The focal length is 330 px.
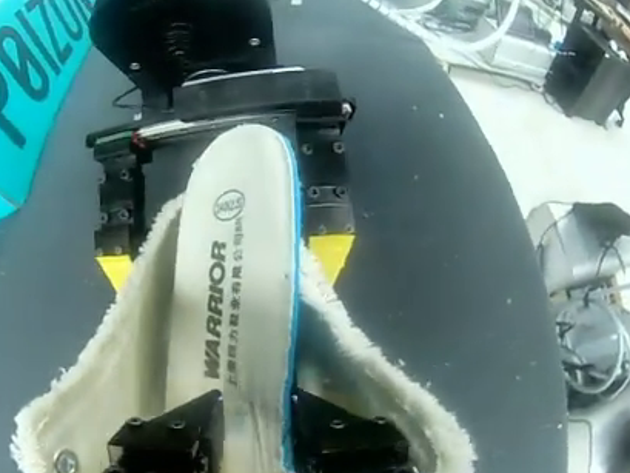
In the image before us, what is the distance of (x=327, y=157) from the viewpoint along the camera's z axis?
0.141m

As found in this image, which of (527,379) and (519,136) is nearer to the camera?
(527,379)

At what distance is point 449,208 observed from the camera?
190mm

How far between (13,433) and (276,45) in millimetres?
390

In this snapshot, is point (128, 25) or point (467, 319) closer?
point (128, 25)

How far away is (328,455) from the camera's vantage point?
0.227 feet

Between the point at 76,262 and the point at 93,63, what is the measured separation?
0.932 ft

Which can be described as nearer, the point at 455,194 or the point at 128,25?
the point at 128,25

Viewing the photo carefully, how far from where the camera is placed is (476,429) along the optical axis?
0.435 ft

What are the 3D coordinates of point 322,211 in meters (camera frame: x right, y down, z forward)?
(0.003, -0.010, 0.137)

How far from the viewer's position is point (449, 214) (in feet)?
0.616

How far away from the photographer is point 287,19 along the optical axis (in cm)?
30.2

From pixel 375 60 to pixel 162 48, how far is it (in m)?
0.210

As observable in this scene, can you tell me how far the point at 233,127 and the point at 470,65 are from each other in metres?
1.732

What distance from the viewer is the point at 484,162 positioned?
209mm

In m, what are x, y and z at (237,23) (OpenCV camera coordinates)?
(-0.024, -0.081, 0.102)

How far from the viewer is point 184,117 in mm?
131
